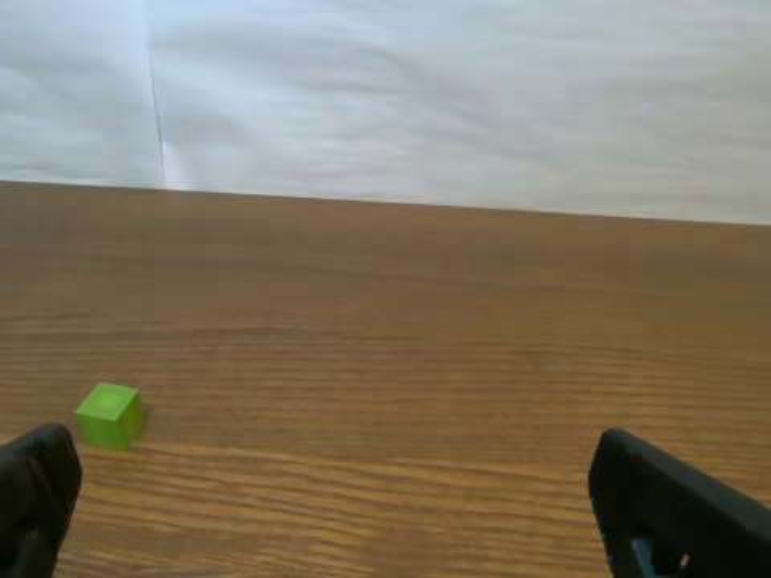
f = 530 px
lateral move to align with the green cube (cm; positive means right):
-13.7
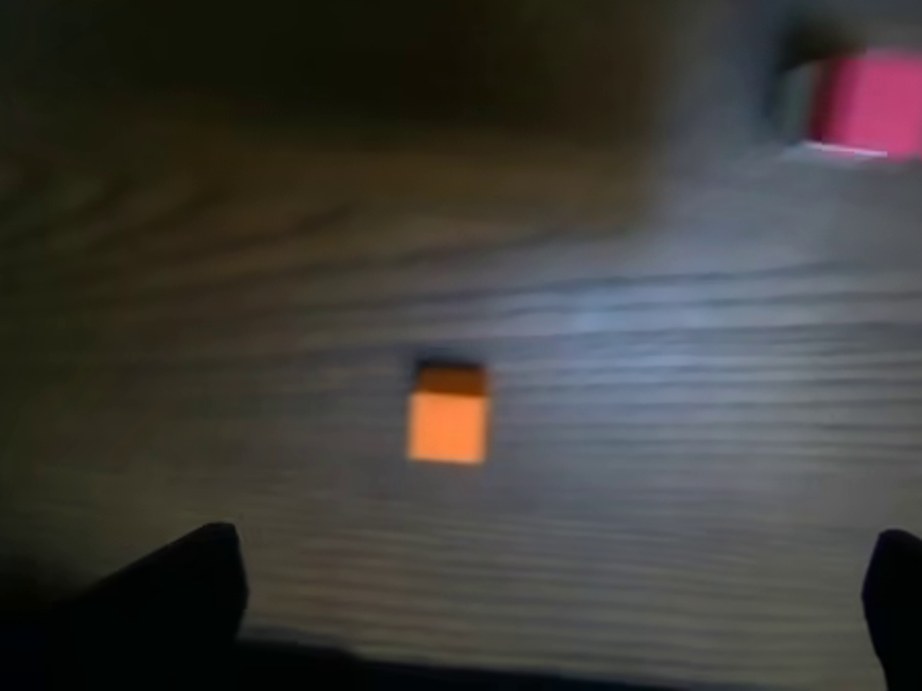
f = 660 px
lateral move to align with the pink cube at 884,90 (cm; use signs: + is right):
+8.7
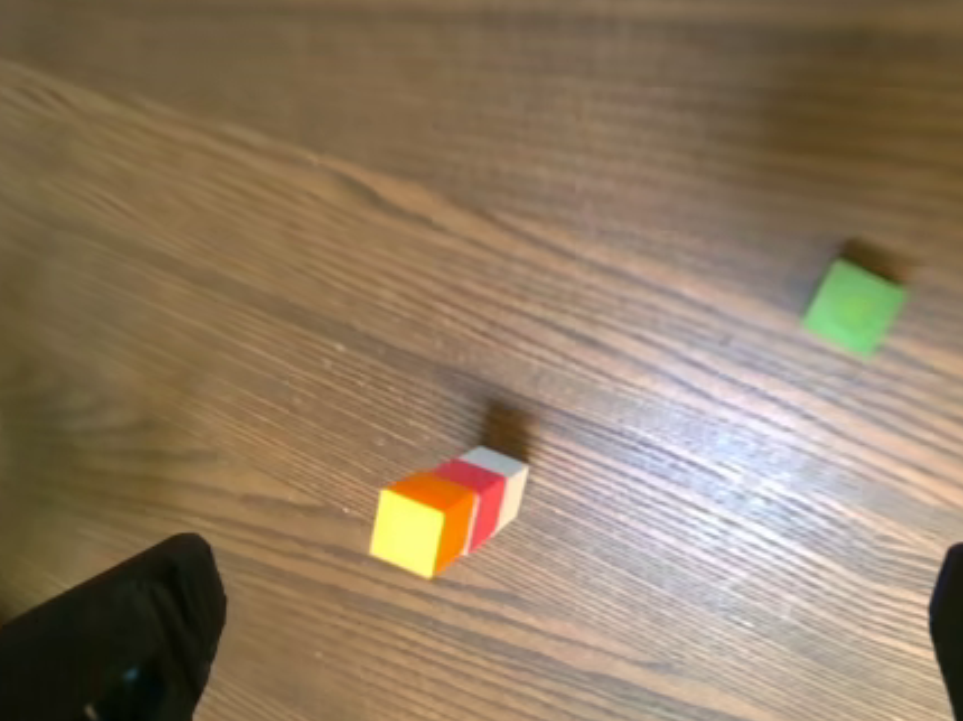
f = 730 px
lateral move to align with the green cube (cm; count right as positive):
+8.9
